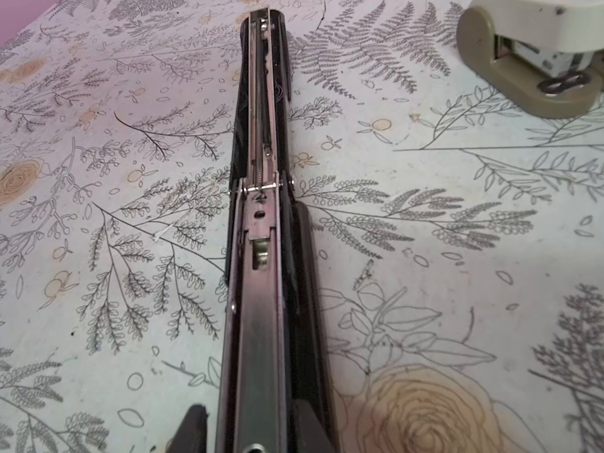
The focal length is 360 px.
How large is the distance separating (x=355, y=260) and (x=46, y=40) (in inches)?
16.93

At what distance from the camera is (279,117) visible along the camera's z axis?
0.524 feet

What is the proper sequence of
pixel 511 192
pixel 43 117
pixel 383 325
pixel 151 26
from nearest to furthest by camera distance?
pixel 383 325, pixel 511 192, pixel 43 117, pixel 151 26

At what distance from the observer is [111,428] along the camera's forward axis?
11.5 centimetres

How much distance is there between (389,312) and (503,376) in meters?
0.033

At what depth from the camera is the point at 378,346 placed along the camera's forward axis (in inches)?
4.74

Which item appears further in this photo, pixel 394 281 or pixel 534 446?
pixel 394 281

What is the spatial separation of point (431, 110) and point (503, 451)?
0.133m

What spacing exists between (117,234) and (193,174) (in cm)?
4.8

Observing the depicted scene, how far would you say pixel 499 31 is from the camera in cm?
17.2

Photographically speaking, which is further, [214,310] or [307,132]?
[307,132]

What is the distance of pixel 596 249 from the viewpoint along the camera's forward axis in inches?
5.10

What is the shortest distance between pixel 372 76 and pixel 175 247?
0.139m

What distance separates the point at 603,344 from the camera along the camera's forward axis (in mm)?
113

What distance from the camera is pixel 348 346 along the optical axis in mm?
121

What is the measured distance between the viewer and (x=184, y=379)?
12.2cm

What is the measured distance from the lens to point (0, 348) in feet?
0.456

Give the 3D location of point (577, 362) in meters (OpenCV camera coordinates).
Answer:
(0.074, 0.035, 0.111)

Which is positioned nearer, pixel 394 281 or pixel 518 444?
pixel 518 444

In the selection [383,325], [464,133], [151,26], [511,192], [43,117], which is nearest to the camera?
[383,325]

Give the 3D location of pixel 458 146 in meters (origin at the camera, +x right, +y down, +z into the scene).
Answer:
(0.066, -0.032, 0.165)

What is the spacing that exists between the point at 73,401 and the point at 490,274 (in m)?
0.153

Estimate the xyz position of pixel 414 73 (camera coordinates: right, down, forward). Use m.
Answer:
(0.058, -0.076, 0.200)
